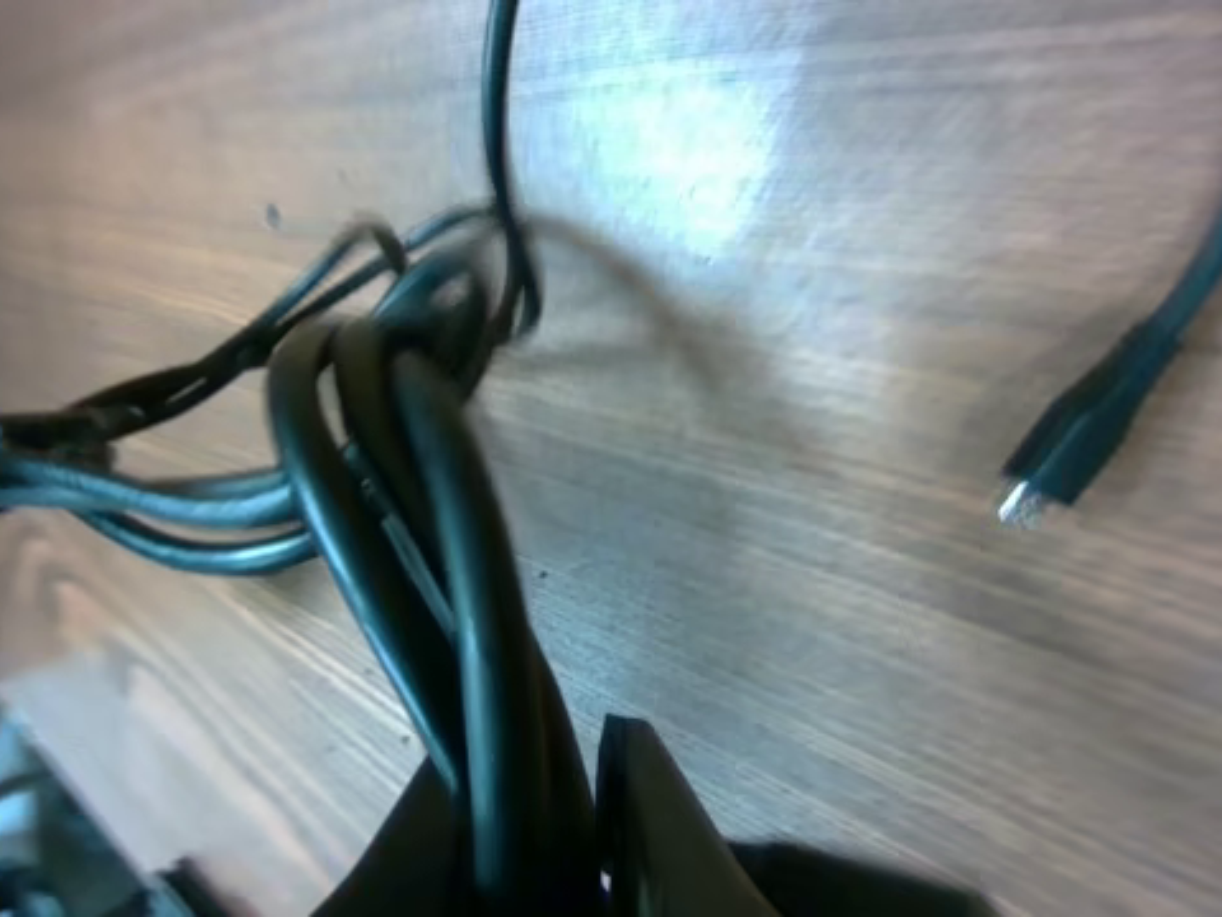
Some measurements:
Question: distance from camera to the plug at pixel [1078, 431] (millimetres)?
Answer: Around 170 millimetres.

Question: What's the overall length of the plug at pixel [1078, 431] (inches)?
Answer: It's 1.9 inches long.

